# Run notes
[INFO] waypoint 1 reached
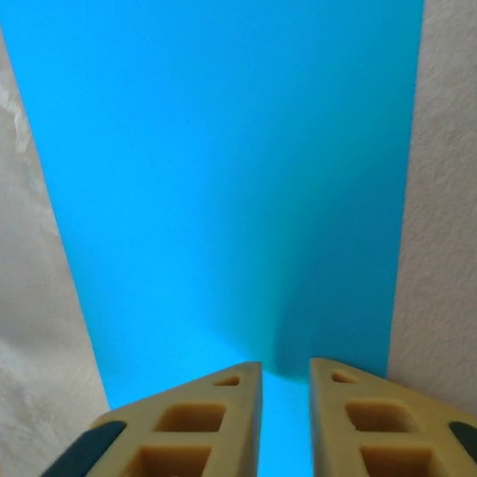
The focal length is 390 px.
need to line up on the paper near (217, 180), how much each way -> It needs 1.5 centimeters to the left and 4.5 centimeters up.
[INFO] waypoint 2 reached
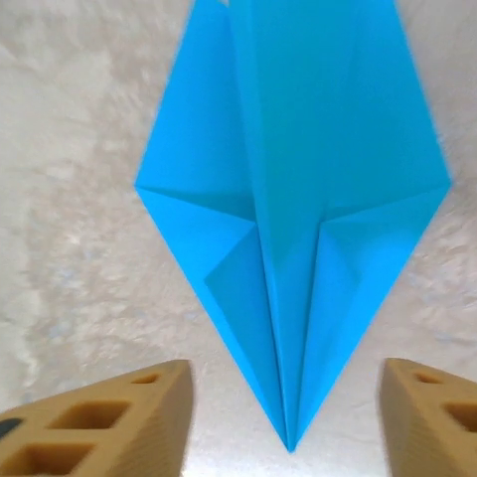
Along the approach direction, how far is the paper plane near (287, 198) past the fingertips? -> 7.4 centimeters ahead.
